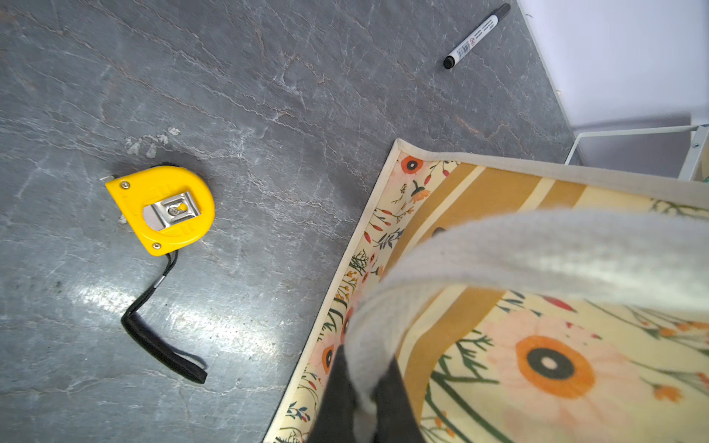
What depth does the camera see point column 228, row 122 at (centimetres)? 21.2 centimetres.
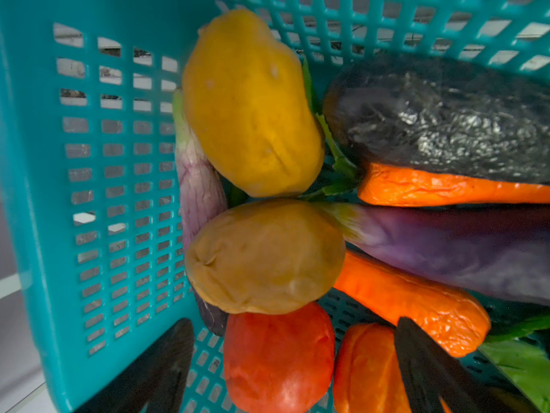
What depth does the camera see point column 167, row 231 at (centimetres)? 16.6 centimetres.
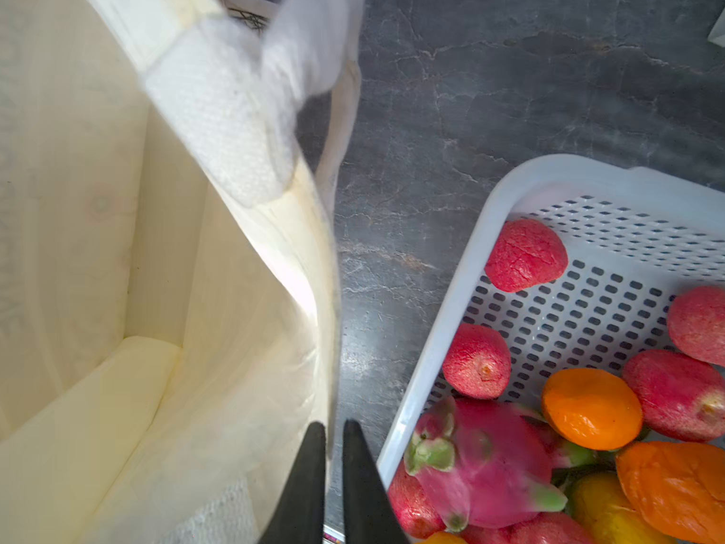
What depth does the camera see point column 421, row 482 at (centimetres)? 25.8 centimetres.
